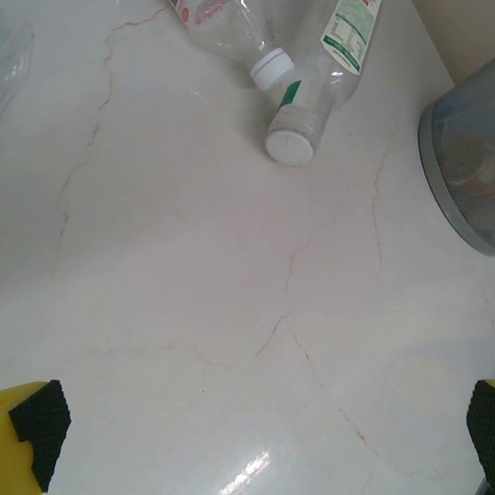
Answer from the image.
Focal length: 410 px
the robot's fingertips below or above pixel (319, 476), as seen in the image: above
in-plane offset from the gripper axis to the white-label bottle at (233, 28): 2.2 cm left, 8.9 cm up
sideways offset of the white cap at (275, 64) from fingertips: 0.9 cm right
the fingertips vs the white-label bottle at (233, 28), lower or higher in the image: lower
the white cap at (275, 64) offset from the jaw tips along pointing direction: 26.7 cm
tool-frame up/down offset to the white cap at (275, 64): 6.4 cm up
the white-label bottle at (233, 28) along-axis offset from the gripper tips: 27.3 cm
